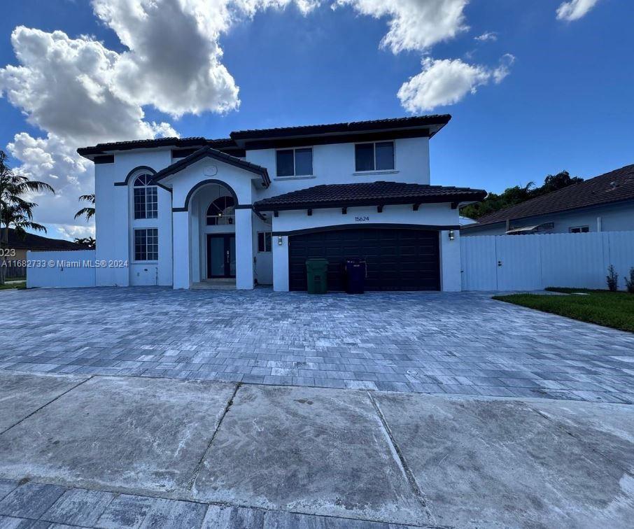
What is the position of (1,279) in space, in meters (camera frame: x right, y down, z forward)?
(-20.91, 1.00, 17.64)

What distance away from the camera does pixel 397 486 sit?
6.40 ft

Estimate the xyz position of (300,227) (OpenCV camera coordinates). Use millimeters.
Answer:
(-713, -1594, 11562)

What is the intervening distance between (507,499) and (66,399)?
448 cm

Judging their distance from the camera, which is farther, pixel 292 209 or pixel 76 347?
pixel 292 209

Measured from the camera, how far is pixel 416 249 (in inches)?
447

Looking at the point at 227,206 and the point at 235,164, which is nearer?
the point at 235,164

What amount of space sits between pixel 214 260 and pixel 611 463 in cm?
1505

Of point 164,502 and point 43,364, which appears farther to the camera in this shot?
point 43,364

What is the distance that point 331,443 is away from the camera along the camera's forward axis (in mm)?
2395

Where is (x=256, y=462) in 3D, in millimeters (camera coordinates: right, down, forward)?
(-496, 1621, 2186)

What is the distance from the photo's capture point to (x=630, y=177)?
14.3 m

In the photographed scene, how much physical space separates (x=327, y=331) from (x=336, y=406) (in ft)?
9.38

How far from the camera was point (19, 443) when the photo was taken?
7.96 ft

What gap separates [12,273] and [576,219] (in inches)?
1701

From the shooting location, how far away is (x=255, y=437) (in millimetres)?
2475

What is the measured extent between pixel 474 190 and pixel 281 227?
7.92 metres

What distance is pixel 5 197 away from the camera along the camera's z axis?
1698 cm

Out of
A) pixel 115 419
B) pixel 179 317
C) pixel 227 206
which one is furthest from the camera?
pixel 227 206

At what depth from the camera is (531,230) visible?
1619 cm

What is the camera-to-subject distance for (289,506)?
70.4 inches

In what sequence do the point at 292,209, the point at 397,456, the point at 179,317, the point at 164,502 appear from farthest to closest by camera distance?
the point at 292,209 > the point at 179,317 > the point at 397,456 > the point at 164,502

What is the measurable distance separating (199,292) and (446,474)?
1129 centimetres
